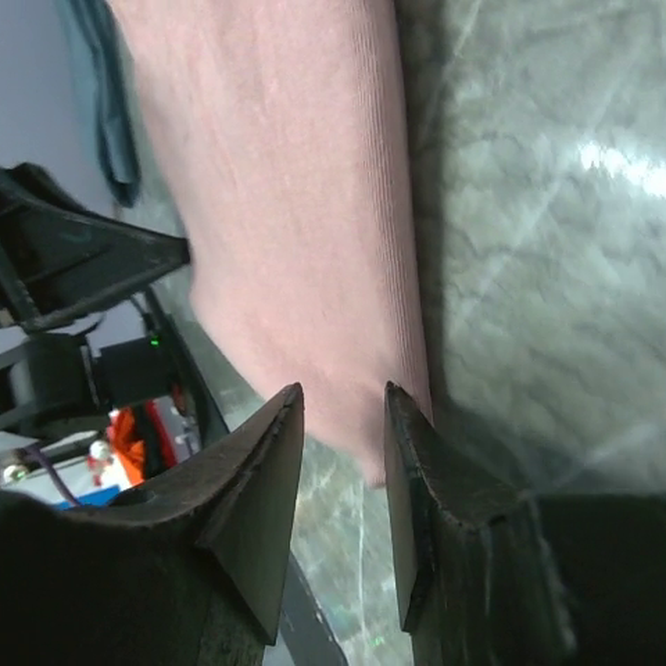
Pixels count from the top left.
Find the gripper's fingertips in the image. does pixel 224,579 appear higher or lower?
lower

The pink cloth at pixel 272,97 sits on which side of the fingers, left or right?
left

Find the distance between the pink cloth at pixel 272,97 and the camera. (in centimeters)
15.2

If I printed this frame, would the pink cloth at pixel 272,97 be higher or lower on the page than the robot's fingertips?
higher

